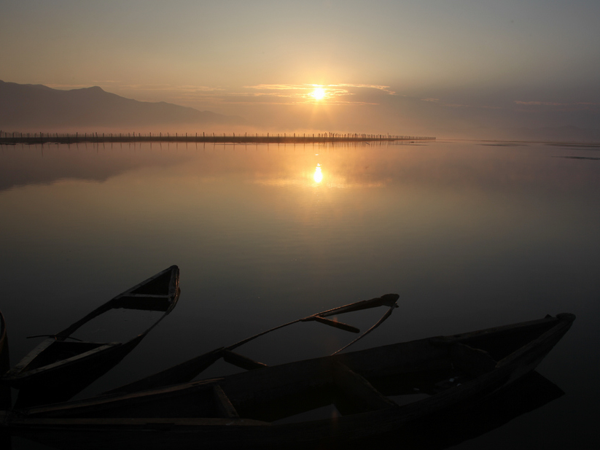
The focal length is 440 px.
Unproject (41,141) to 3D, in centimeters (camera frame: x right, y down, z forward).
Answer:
(-4447, -1432, 7914)

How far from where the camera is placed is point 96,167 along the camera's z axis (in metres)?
33.2

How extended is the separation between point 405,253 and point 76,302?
665 centimetres

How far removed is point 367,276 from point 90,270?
17.6 ft

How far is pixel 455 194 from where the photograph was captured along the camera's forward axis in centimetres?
1951

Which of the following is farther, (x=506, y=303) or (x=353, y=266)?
(x=353, y=266)

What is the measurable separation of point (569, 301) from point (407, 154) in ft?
161

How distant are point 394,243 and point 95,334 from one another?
7.11 m

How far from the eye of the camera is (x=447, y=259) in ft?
31.8

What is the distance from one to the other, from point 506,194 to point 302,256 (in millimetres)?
13757

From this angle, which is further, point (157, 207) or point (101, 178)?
point (101, 178)

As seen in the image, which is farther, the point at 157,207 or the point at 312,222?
the point at 157,207

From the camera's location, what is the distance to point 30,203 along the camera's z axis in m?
17.0

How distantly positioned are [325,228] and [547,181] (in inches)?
710

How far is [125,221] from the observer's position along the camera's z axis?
13.7m

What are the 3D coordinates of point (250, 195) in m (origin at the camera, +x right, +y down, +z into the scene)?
(-2.07, -1.23, 18.86)

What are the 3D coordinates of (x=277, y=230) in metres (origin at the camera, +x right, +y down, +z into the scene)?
(-0.61, 0.16, 12.18)

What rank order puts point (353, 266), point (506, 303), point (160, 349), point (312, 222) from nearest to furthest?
point (160, 349)
point (506, 303)
point (353, 266)
point (312, 222)

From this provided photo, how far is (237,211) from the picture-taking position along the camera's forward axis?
15.2 m

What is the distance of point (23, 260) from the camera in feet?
31.3

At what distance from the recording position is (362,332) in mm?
6433

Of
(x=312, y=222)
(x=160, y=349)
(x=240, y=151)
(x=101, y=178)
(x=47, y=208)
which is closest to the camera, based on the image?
(x=160, y=349)

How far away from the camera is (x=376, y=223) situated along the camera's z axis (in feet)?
43.6
